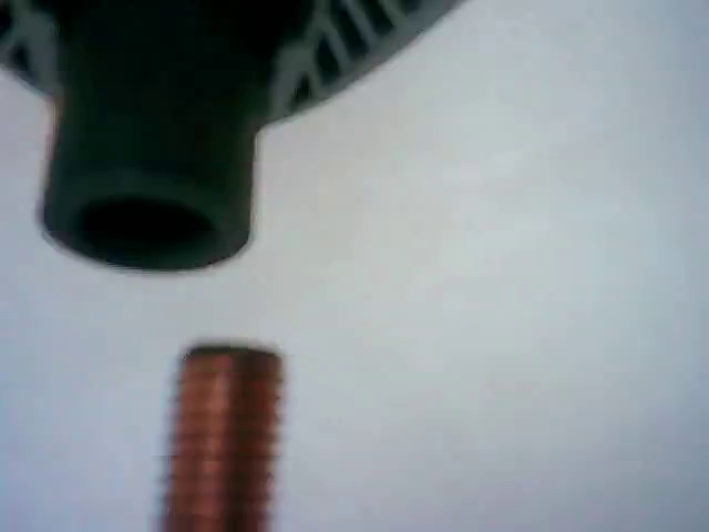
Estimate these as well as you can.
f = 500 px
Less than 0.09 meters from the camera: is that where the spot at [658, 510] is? no
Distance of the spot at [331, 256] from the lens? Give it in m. Roughly 0.233 meters from the viewpoint.
